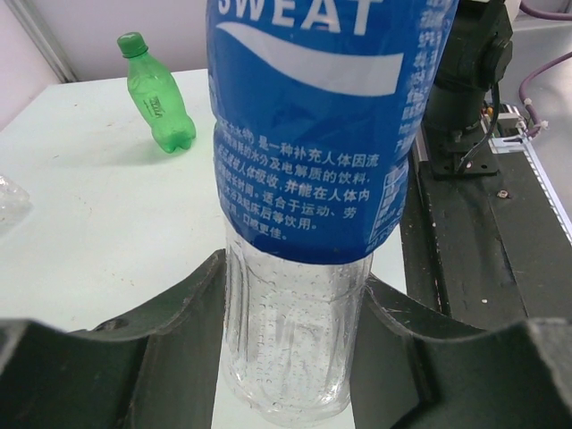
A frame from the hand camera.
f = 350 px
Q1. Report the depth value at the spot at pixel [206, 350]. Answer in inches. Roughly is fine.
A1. Close to 4in.

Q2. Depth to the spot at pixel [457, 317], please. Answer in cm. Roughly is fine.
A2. About 30cm from the camera.

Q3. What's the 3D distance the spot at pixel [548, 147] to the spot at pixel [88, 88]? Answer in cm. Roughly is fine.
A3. Roughly 80cm in a straight line.

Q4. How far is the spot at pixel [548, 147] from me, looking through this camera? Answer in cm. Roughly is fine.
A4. Roughly 41cm.

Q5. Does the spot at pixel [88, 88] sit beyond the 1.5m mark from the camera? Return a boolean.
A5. false

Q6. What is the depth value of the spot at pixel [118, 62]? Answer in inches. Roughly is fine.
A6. Roughly 30in from the viewpoint.

